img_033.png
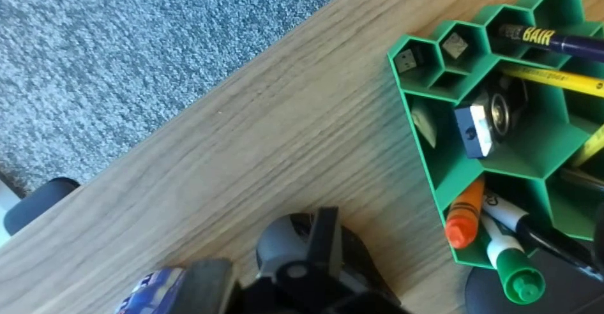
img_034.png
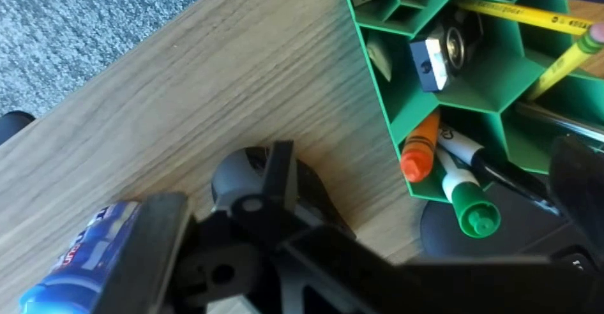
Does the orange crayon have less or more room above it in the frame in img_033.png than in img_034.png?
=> More.
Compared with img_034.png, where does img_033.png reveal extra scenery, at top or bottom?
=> Top.
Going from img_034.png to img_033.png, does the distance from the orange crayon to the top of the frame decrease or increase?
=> Increase.
